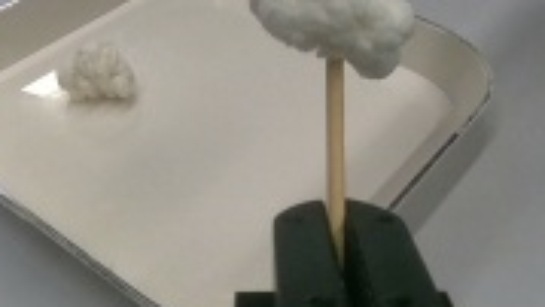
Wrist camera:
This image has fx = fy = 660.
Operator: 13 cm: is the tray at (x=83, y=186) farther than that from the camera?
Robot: Yes
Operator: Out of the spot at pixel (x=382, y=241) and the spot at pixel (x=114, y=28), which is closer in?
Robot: Pretty sure it's the spot at pixel (x=382, y=241).
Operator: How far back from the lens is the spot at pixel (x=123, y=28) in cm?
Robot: I'd estimate 25.5 cm.
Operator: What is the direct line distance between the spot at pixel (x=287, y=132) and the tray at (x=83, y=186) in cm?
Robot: It's about 6.8 cm.
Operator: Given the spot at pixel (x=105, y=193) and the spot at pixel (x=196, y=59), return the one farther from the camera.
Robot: I'd go with the spot at pixel (x=196, y=59).
